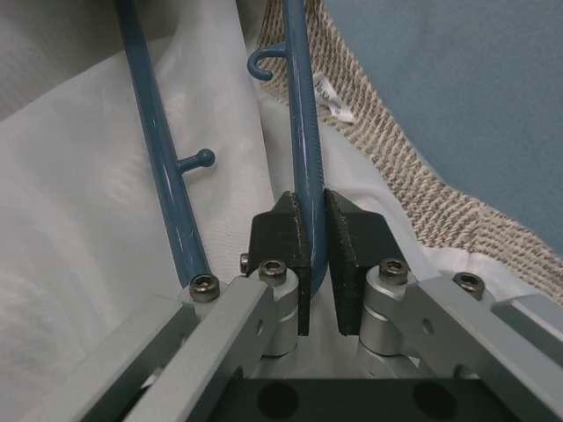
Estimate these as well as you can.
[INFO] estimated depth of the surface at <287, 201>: 0.159m
